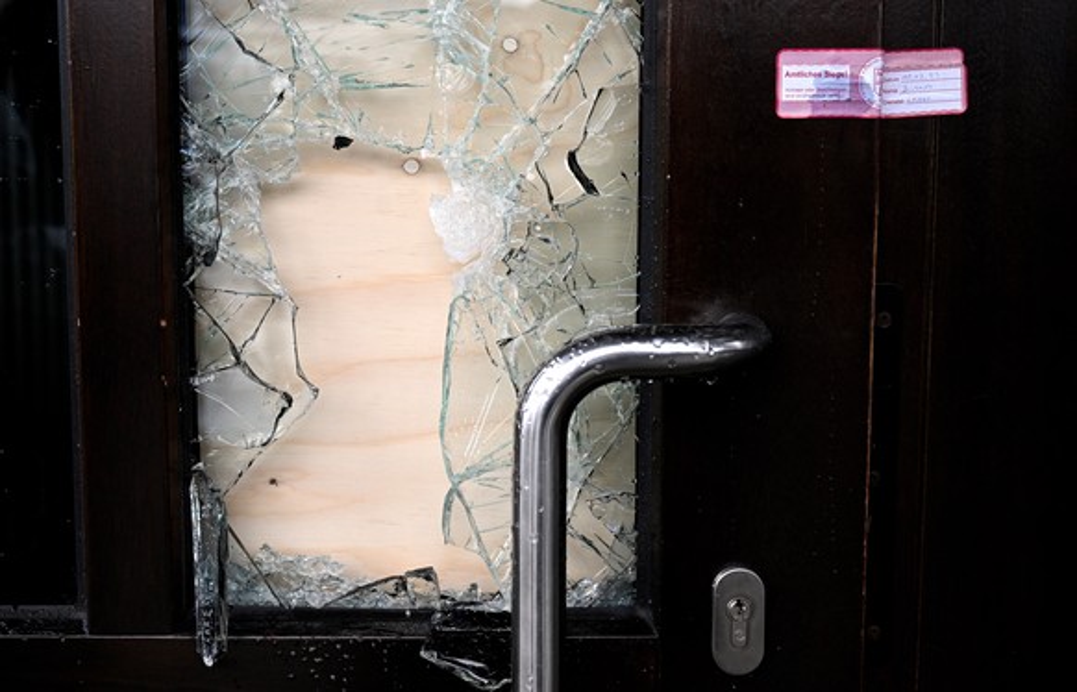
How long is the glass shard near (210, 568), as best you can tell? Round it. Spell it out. thirteen centimetres
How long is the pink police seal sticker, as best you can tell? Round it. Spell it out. twelve centimetres
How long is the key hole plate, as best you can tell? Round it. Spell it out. seven centimetres
